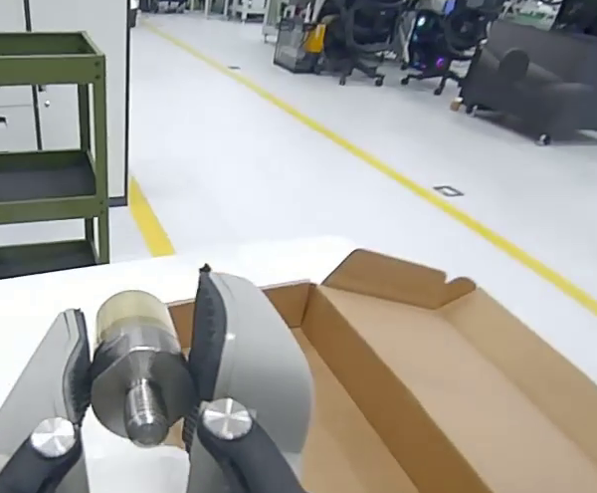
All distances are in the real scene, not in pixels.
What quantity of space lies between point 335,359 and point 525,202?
220.0cm

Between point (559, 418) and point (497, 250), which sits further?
point (497, 250)

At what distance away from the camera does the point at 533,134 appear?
3.355m

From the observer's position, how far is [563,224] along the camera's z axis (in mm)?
2339

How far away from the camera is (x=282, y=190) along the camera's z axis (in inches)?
88.91

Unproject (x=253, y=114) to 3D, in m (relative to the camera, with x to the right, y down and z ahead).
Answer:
(-0.301, -0.833, 3.125)

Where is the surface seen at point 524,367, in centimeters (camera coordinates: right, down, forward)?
(24.7, 13.5, 59.1)

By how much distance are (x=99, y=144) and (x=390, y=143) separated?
2.136m

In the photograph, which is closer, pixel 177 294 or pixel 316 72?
pixel 177 294

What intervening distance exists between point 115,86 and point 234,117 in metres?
1.324

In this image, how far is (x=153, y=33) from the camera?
5080 mm

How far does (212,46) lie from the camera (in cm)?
476.9

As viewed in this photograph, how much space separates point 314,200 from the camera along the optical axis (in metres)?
2.211

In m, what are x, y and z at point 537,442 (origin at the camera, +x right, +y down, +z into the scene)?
(0.217, 0.179, 0.478)

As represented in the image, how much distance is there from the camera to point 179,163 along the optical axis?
237.4cm

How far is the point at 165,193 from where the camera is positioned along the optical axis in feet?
6.854

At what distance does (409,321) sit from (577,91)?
9.639 ft

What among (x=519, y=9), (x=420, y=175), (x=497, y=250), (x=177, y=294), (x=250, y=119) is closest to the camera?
(x=177, y=294)

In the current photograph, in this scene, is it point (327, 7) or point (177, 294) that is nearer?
point (177, 294)

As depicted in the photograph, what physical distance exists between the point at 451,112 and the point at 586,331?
7.484ft

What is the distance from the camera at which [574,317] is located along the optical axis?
1.747 m

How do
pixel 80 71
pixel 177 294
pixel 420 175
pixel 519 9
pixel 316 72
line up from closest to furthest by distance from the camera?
1. pixel 177 294
2. pixel 80 71
3. pixel 420 175
4. pixel 519 9
5. pixel 316 72

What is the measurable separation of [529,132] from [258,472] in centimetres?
363.1
